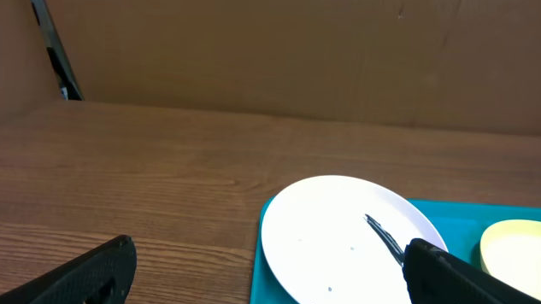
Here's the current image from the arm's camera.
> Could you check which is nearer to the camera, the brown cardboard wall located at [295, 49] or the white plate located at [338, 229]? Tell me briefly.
the white plate
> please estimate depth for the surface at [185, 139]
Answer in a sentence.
It's about 50.6 centimetres away.
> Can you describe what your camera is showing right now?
A brown wood-grain table with a plain brown wall behind it holds a teal mat or tray with a white plate, a thin dark object on the plate, and a pale yellowish round dish at the right, with black gripper fingers at the bottom.
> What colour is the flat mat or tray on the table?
Teal blue
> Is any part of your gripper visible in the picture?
Yes, at the bottom edge
